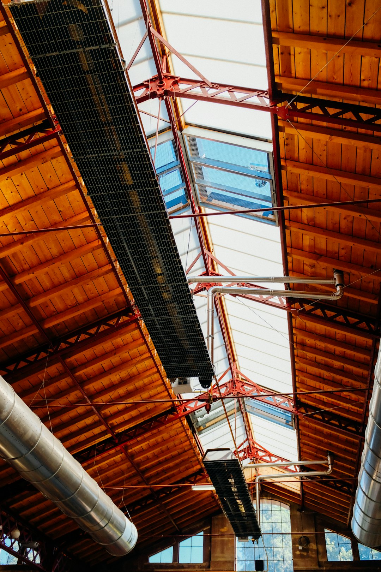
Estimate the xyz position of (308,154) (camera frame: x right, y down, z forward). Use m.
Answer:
(2.61, -2.93, 10.95)

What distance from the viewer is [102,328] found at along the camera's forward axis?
16.0 meters

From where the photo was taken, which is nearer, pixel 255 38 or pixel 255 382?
pixel 255 38

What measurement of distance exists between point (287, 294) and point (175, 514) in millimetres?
20133

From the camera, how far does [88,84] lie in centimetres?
754

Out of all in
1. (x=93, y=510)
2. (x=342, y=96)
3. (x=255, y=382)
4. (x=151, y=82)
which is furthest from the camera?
(x=255, y=382)

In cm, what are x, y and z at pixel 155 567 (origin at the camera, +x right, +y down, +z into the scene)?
(-208, 1651, 2897)

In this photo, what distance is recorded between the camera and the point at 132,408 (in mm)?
19641

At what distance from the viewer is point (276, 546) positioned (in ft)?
94.2

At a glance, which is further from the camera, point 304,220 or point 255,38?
point 304,220

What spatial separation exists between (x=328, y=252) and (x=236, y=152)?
11.9ft

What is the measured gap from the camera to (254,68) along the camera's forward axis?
10.2 m

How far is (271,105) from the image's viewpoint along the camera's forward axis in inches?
387

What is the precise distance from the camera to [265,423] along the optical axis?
995 inches

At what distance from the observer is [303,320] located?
15586 millimetres

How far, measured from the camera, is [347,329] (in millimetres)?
14609

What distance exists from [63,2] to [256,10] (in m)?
4.08

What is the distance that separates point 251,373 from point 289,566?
13.4m

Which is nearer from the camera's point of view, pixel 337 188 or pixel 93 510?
pixel 337 188

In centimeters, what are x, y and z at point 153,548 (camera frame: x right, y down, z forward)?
(-221, 1584, 2981)

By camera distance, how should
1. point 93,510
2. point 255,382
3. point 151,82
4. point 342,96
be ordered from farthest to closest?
point 255,382
point 93,510
point 151,82
point 342,96

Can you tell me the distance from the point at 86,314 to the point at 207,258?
4.36m

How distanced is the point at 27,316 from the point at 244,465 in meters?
14.5
